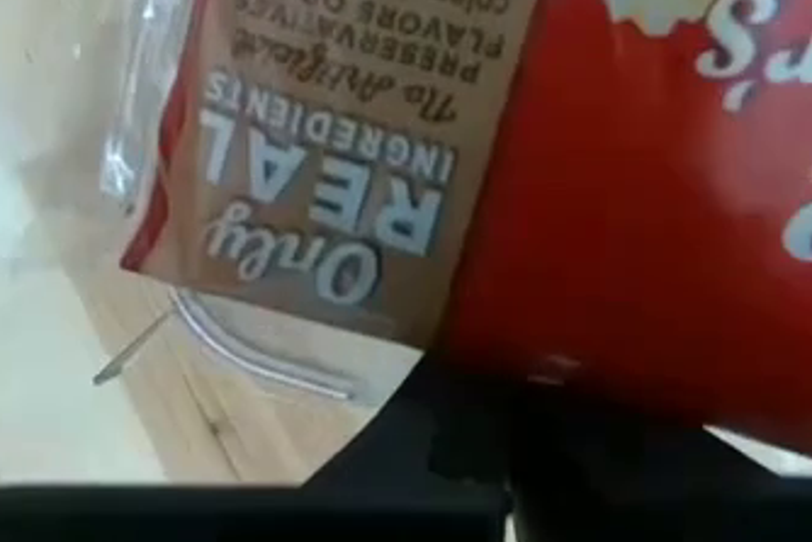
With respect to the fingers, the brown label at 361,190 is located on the left.
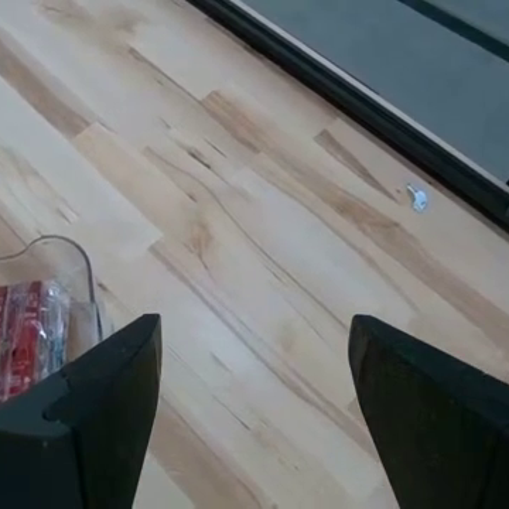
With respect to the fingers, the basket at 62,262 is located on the left.
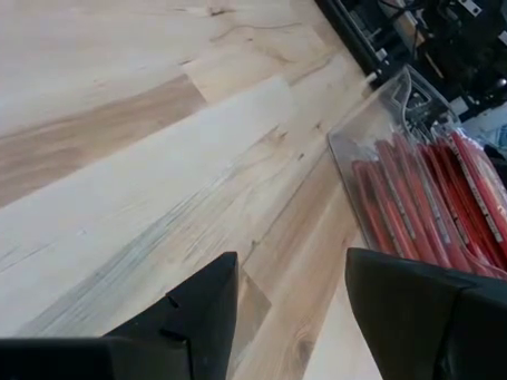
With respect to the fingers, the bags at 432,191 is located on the right.
